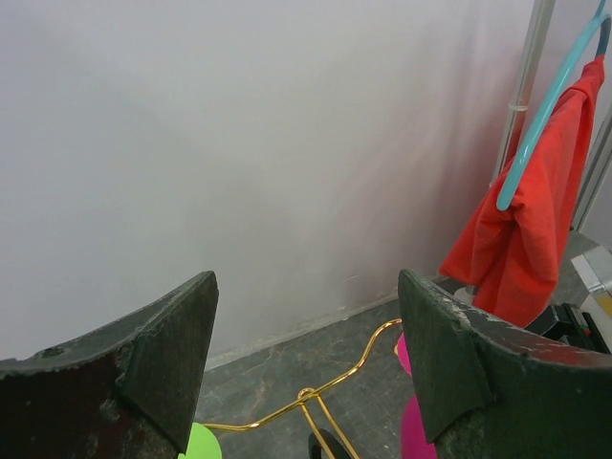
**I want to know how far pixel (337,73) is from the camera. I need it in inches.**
17 inches

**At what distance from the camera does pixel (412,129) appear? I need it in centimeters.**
53 centimeters

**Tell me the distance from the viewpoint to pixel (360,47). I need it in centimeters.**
44 centimeters

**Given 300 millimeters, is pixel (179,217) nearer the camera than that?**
No

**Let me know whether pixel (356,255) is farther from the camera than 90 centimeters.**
No

